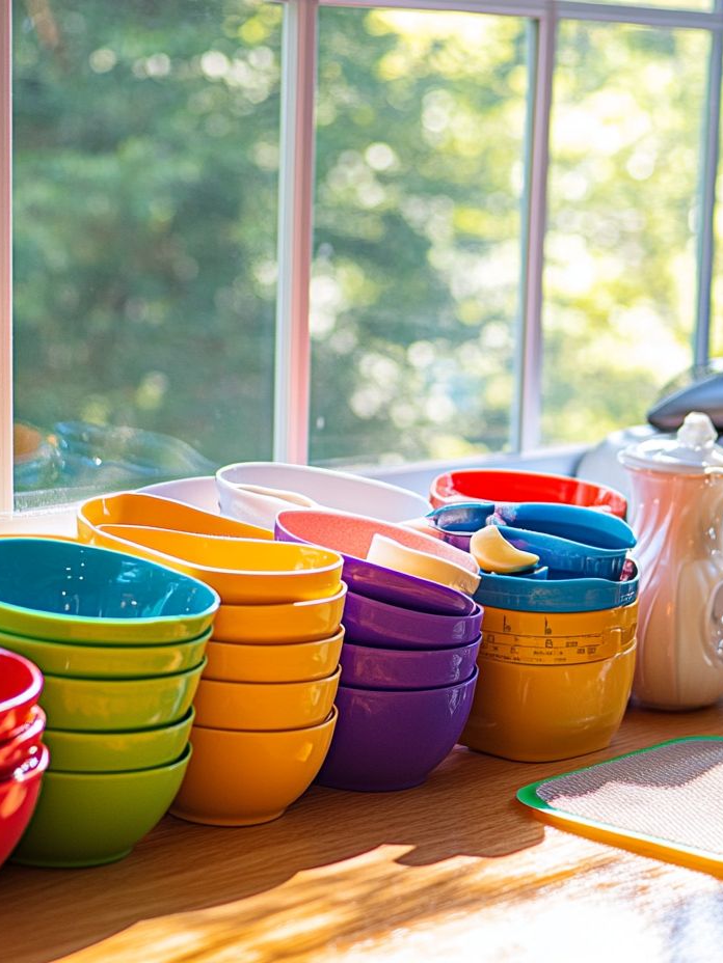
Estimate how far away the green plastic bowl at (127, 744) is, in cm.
92.1
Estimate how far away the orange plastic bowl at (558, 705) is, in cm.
117.8
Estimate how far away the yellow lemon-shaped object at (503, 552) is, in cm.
118.3
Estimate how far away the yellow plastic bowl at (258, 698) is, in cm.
100.6
